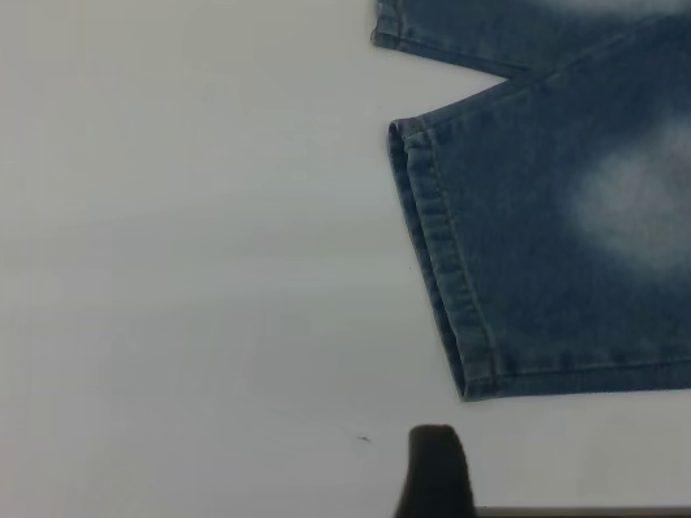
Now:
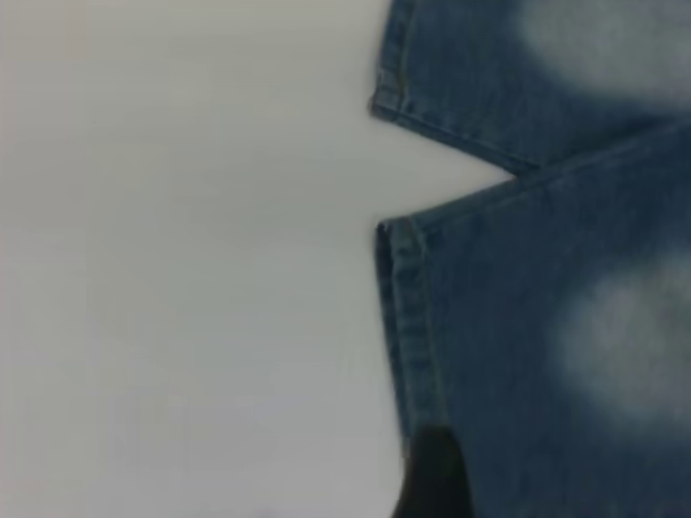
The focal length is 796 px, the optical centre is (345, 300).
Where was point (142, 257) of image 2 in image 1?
[180, 171]
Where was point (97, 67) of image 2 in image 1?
[133, 24]
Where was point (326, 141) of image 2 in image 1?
[338, 67]
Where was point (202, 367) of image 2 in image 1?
[238, 256]
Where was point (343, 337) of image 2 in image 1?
[365, 223]
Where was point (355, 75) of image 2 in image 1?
[360, 13]
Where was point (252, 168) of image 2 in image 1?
[273, 93]
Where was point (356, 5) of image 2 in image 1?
out of view
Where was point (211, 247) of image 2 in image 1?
[241, 158]
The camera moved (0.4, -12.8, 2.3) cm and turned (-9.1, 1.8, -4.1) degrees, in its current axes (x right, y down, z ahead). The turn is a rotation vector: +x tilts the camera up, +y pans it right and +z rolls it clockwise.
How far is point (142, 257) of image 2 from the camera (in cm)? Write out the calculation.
In image 1: (180, 171)
Lens distortion: small
Corrected for the turn = (180, 171) rotated by (9.1, -1.8, 4.1) degrees = (161, 22)
Shift in y = 22 - 257 = -235 px
Pixels from centre = 22 - 300 = -278 px
Depth = (focal length · move down - pixels from centre · move ahead) / shift = (796 · (-12.8) - (-278) · 2.3) / (-235) = (-10188.8 - (-639.4)) / (-235) = -9549.4 / (-235) = 40.6 cm
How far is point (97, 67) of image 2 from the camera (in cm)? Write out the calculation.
In image 1: (133, 24)
Lens distortion: small
Corrected for the turn = (133, 24) rotated by (9.1, -1.8, 4.1) degrees = (116, -148)
Shift in y = -148 - 67 = -215 px
Pixels from centre = -148 - 300 = -448 px
Depth = (focal length · move down - pixels from centre · move ahead) / shift = (796 · (-12.8) - (-448) · 2.3) / (-215) = (-10188.8 - (-1030.4)) / (-215) = -9158.4 / (-215) = 42.6 cm
